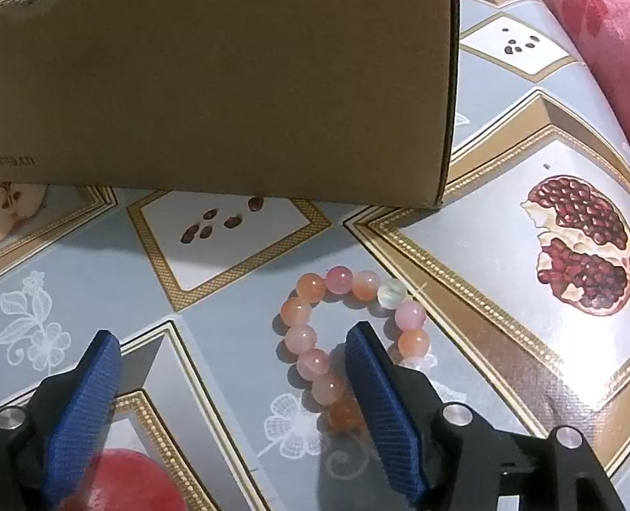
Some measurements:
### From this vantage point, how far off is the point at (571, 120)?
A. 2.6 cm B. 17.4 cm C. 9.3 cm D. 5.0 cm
B

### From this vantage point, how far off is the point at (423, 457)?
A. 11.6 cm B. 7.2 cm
B

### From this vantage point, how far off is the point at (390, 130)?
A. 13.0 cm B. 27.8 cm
A

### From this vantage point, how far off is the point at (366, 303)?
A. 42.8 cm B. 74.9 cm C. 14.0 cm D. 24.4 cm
C

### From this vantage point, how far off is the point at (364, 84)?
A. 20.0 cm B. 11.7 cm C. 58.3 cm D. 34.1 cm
B

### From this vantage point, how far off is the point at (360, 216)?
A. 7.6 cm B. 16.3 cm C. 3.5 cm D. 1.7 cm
B

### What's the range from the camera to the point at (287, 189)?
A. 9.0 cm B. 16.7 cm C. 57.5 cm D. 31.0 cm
B

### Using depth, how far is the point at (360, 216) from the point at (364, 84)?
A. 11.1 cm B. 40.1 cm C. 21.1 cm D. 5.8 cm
D

